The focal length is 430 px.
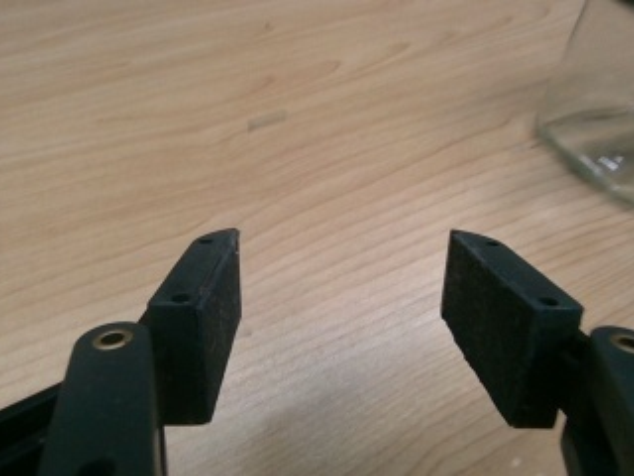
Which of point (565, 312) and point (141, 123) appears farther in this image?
point (141, 123)

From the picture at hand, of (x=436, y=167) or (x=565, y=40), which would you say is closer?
(x=436, y=167)

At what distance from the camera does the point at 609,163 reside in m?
0.196

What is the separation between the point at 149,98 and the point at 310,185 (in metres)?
0.116

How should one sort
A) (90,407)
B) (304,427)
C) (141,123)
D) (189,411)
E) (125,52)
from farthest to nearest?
1. (125,52)
2. (141,123)
3. (304,427)
4. (189,411)
5. (90,407)

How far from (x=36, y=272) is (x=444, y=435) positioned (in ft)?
0.508

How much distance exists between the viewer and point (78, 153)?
0.206m

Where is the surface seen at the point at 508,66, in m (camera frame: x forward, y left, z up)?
(0.255, -0.112, 0.101)

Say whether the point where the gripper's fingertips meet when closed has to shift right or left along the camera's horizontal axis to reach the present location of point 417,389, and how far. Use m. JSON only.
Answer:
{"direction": "right", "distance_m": 0.025}

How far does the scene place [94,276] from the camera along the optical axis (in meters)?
0.159

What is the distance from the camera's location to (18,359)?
138 millimetres

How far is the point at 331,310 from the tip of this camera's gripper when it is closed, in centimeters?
4.0

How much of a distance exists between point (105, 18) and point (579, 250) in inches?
13.12

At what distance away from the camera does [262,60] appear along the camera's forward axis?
0.864ft

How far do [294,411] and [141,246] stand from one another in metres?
0.089

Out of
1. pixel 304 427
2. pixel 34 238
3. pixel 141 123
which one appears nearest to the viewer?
pixel 304 427

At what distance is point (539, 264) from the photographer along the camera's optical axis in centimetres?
16.3

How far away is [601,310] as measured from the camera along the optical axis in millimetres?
150

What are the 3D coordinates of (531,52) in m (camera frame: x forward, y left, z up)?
(0.267, -0.131, 0.114)

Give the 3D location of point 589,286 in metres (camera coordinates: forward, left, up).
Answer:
(0.156, -0.097, -0.017)

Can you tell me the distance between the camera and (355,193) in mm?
187

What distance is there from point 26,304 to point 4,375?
0.088 feet

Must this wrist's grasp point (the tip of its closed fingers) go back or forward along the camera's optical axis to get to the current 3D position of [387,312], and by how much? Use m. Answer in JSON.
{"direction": "forward", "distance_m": 0.036}

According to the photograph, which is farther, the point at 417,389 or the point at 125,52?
the point at 125,52

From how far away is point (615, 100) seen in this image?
225 mm

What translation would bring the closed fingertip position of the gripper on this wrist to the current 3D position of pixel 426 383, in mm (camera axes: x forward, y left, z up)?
(20, -28, -37)

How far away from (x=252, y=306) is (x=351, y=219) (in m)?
0.055
